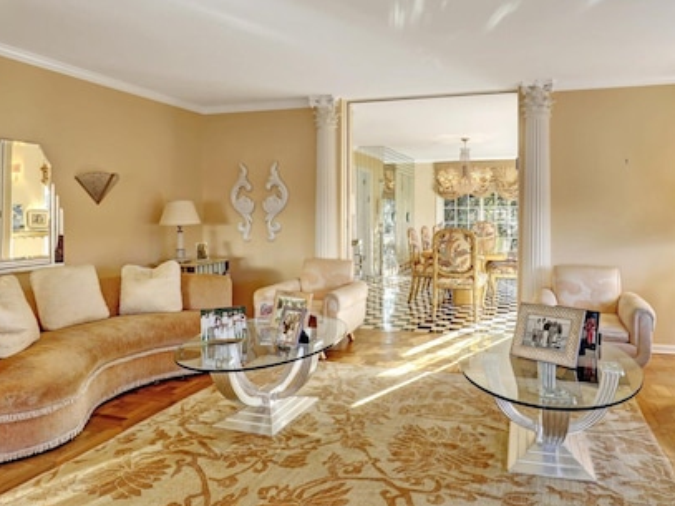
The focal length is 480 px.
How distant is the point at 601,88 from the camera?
13.8 ft

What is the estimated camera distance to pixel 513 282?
343 inches

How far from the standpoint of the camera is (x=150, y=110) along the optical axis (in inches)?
197

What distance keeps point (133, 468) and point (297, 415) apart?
0.90 m

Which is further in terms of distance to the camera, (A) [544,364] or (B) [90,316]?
(B) [90,316]

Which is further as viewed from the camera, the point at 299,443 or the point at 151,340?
the point at 151,340

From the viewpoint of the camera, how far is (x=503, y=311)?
614cm

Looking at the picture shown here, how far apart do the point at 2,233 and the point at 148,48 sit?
1.71 meters

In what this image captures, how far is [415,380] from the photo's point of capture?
3.62 metres

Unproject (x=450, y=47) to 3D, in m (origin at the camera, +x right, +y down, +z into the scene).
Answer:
(0.84, -1.52, 3.39)

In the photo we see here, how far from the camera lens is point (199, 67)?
13.3 ft

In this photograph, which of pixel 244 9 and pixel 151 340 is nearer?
pixel 244 9

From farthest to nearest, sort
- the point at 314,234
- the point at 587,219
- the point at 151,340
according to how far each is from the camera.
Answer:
the point at 314,234 → the point at 587,219 → the point at 151,340

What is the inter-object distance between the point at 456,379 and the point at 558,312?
1.39 m

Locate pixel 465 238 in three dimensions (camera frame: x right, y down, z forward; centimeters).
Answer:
(157, -19, 574)

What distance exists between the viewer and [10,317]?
2.98 metres

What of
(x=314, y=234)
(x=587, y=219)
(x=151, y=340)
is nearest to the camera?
(x=151, y=340)

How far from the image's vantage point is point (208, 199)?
5691mm

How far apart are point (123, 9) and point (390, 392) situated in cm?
297

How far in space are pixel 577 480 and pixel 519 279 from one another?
8.42 feet

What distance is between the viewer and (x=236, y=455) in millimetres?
2601

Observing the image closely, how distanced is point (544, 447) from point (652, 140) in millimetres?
3206

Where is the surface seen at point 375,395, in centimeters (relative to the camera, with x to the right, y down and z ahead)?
(28, 97, 336)
